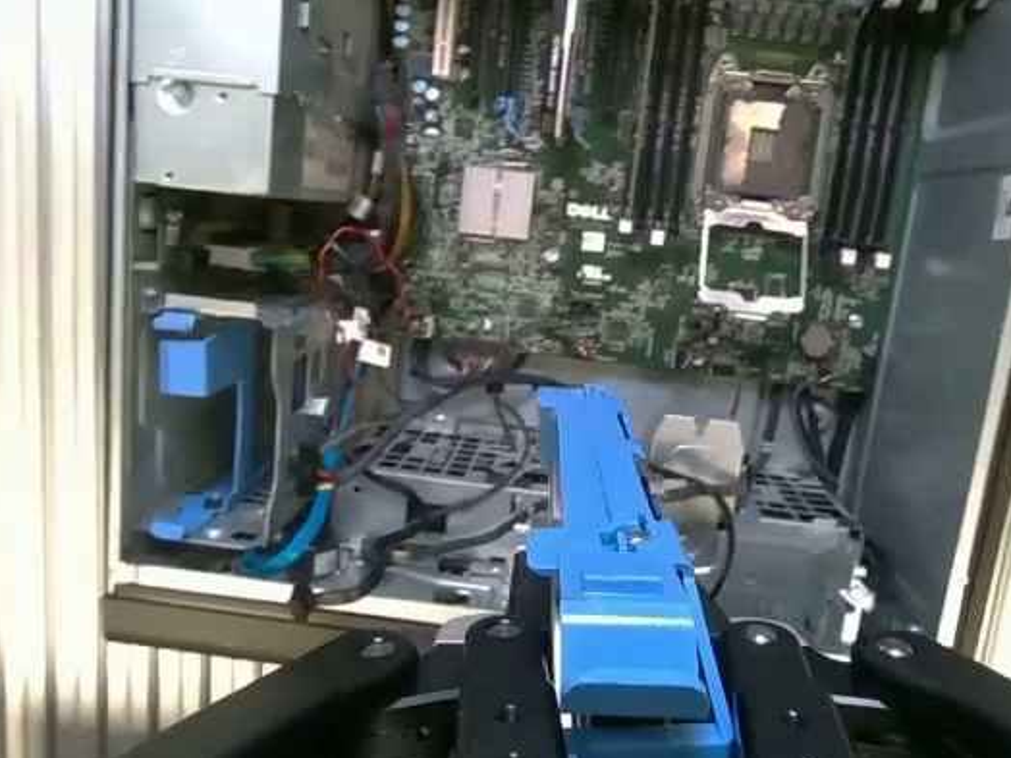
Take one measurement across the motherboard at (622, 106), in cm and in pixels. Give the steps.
True size ≈ 31.2 cm
Edge pixels: (408, 86), (913, 134)
Size in the image = √((913 − 408)² + (134 − 86)²) = 507 px
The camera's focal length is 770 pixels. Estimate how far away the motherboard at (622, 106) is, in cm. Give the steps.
Distance = focal length × true size ÷ size in the image = 770 × 31.2 ÷ 507 = 47.4 cm
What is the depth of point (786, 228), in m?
0.469
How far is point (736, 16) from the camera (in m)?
0.453
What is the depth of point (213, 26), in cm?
33.3
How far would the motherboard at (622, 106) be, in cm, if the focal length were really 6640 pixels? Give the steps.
Distance = focal length × true size ÷ size in the image = 6640 × 31.2 ÷ 507 = 408.6 cm
